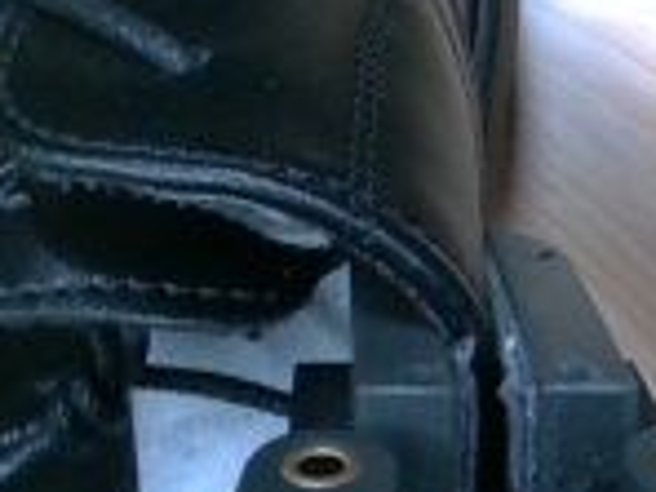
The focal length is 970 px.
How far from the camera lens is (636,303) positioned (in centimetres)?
18.2

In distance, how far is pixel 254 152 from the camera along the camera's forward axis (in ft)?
0.267

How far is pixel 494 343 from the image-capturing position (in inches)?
3.36

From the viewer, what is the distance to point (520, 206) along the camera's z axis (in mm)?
194

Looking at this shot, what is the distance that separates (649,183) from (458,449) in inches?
4.86

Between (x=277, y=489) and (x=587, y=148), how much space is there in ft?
0.460

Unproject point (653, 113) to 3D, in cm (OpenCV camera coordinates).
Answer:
(6.6, -2.7, 19.0)

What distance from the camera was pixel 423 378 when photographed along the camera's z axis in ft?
0.259

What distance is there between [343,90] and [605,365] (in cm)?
3.4

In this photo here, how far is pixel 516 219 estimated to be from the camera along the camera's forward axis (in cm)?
19.3

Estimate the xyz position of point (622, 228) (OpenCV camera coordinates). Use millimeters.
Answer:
(58, -4, 186)

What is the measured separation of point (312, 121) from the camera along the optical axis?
3.36 inches

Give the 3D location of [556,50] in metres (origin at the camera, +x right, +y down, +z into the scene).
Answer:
(0.048, -0.041, 0.199)

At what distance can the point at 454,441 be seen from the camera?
0.079 m

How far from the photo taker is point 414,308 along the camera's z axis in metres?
0.086
